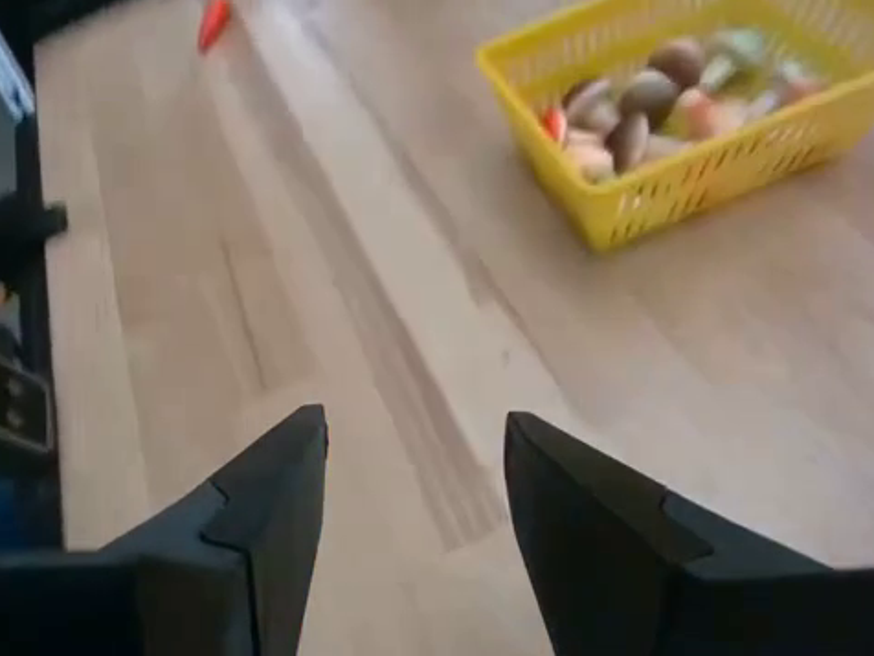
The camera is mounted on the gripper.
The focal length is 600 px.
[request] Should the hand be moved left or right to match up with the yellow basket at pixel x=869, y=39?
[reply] Right.
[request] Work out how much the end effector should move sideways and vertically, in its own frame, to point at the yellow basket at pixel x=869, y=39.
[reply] Right: 19.9 centimeters, up: 8.3 centimeters.
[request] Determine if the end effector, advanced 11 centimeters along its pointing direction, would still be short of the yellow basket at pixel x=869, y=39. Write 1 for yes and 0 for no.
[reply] 1
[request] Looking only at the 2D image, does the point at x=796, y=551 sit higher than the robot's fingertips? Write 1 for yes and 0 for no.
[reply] 0.
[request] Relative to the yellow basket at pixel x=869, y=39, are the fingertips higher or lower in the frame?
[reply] Lower.
